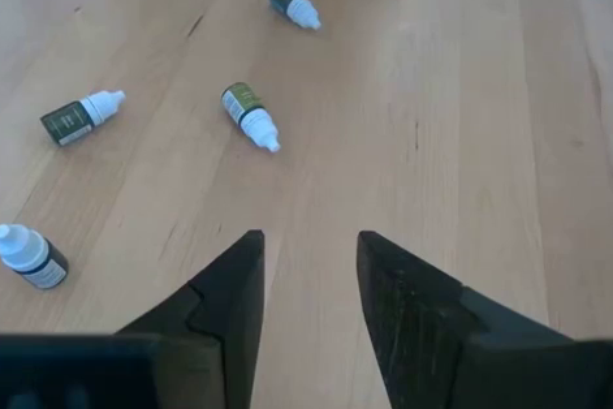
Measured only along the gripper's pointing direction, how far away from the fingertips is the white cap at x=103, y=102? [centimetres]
15.1 cm
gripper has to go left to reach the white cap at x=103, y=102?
Yes
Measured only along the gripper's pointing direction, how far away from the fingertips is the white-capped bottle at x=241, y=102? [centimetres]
15.3 cm
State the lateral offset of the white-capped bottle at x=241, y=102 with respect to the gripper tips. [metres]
0.027 m to the left
